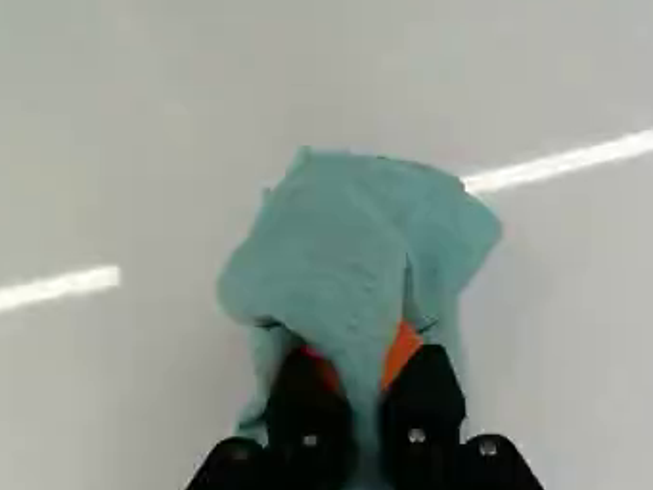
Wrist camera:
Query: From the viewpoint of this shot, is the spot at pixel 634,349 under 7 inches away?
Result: Nope
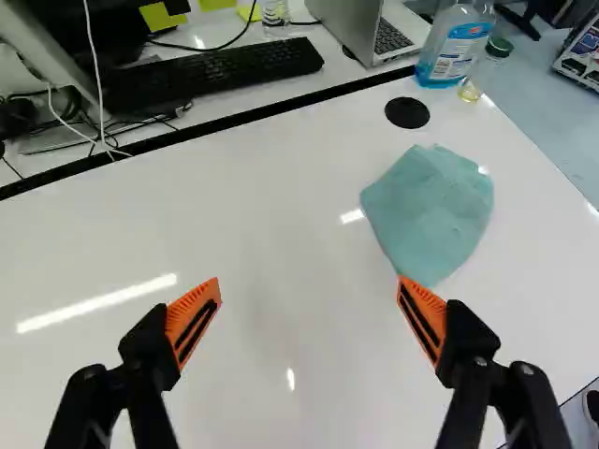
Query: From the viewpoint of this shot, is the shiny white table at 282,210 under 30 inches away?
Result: Yep
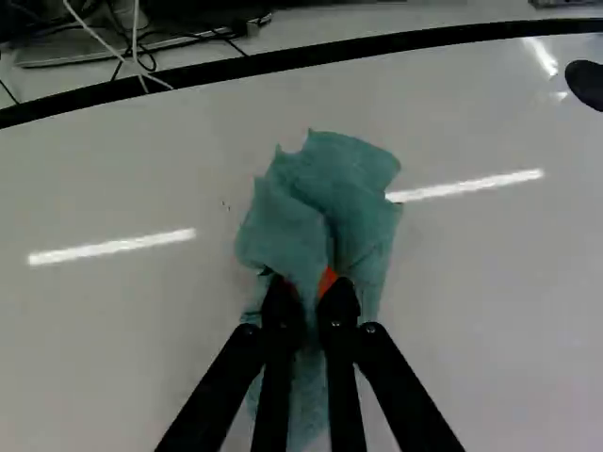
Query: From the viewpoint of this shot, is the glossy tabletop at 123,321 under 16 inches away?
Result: Yep
